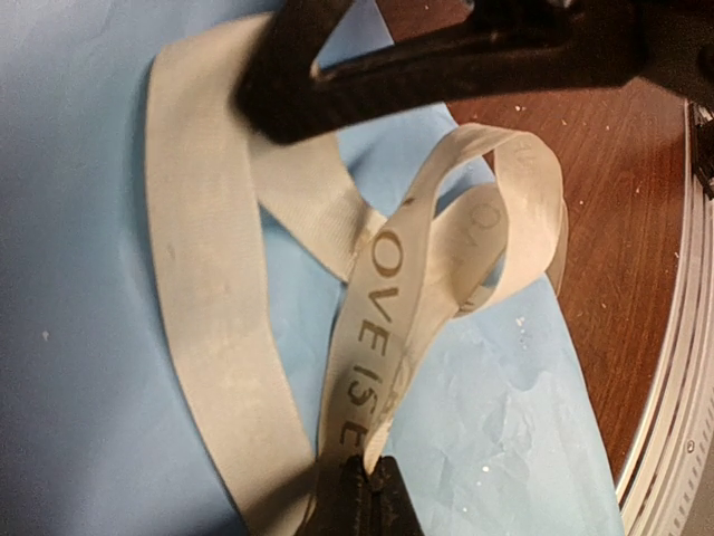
Q1. Tell me how far into the scene the ribbon seen at (377,293) sits, measured from the camera. Reply in plain English.
A1. I'd estimate 9 cm.

Q2. depth of the metal rail seen at (669,369)
Reply in plain English.
A2. Roughly 20 cm.

Q3. Report the depth value at pixel (434,441). Reply in plain English.
A3. The camera is 10 cm from pixel (434,441).

Q4. How far away from the viewer does pixel (345,498) sit? Reply in plain English.
A4. That's 7 cm.

